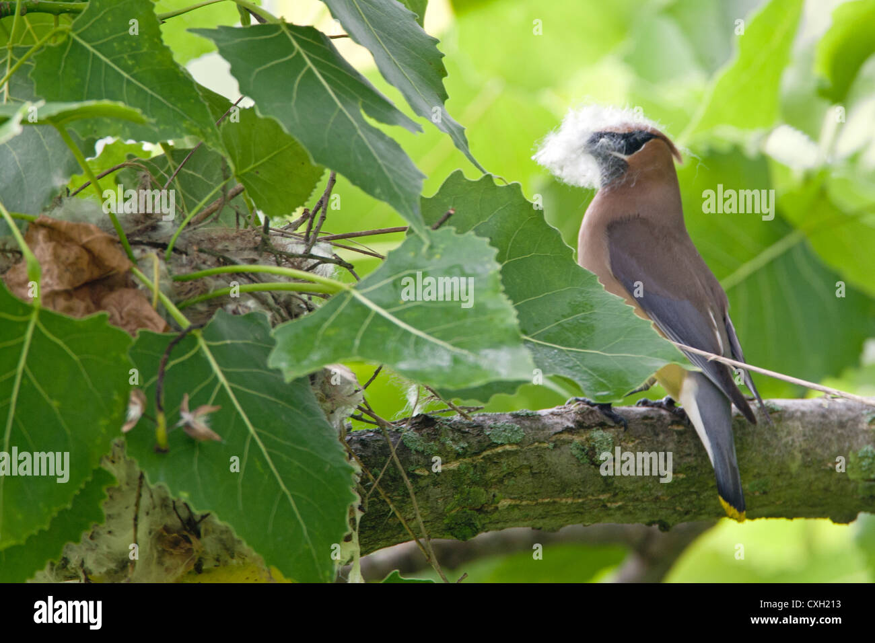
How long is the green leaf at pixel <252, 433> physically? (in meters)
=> 0.090 meters
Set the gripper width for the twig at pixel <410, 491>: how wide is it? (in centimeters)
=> 0.2 centimeters
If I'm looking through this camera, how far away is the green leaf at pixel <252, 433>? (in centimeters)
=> 37.3 centimeters
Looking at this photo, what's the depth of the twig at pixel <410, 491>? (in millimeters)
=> 449 millimeters
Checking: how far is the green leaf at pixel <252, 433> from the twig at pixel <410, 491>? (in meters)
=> 0.094 meters
